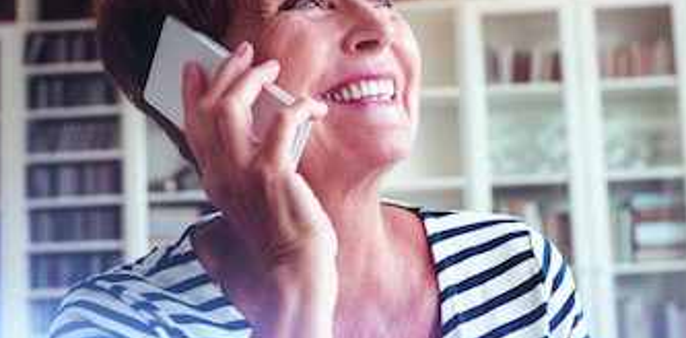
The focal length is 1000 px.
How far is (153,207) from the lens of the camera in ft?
10.0

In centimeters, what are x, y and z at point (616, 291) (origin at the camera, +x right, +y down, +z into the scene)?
(81, 37, 290)

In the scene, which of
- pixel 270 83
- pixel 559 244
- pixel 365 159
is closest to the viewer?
pixel 270 83

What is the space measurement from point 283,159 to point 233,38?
0.61ft

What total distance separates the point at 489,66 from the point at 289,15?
7.76 feet

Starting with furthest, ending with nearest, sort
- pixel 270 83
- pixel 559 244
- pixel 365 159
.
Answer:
pixel 559 244, pixel 365 159, pixel 270 83

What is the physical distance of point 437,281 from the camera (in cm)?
72

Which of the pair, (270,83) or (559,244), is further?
(559,244)

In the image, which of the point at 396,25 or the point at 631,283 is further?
the point at 631,283

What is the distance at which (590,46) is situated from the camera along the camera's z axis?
2912mm

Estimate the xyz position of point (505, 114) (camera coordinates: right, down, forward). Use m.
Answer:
(0.49, -0.16, 2.97)

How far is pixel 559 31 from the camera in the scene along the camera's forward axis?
2957mm

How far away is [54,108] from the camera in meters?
3.13

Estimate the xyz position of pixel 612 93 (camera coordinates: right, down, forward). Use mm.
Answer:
(805, -225, 2918)

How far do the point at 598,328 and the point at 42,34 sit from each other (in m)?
1.89

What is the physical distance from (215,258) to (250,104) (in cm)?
17

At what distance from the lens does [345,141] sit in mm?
687

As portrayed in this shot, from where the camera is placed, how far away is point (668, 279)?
2.87 m

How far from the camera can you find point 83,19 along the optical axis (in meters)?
3.15

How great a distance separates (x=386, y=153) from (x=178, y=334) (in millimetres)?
186

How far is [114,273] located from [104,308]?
6 centimetres

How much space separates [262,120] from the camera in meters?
0.60
